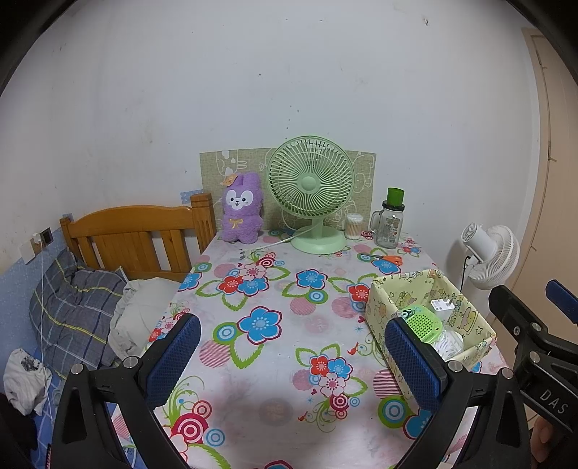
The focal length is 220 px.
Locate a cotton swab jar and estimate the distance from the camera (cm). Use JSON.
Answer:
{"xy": [353, 226], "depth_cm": 69.3}

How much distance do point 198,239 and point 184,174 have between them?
24.2 cm

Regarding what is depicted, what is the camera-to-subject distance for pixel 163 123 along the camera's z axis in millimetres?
581

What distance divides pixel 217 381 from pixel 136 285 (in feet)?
1.675

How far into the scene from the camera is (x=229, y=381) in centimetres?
28.7

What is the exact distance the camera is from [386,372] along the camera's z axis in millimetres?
293

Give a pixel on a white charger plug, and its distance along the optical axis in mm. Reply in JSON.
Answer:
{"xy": [441, 305], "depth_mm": 306}

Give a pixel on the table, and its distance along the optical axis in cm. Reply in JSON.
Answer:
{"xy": [274, 364], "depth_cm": 31.9}

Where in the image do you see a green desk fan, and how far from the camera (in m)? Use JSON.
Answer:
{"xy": [312, 194], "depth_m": 0.510}

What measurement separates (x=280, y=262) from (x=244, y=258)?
10.3cm

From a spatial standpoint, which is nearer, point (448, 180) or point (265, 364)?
point (265, 364)

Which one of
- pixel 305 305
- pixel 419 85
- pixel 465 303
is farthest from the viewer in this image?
pixel 419 85

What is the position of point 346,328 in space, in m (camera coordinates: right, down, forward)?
(0.101, 0.141, 0.385)

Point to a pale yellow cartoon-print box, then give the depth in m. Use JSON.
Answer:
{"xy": [379, 299], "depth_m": 0.325}

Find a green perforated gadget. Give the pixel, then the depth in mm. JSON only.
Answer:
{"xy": [421, 321], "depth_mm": 297}

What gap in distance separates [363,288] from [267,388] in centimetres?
31.1

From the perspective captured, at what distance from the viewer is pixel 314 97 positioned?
1.859 ft

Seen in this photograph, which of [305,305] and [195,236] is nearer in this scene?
[305,305]

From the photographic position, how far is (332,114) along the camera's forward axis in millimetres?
595

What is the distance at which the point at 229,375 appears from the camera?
0.297 m

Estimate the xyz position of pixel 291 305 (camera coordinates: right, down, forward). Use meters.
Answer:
(0.001, 0.108, 0.444)

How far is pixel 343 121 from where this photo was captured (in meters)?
0.604

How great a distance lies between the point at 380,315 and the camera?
0.327 m
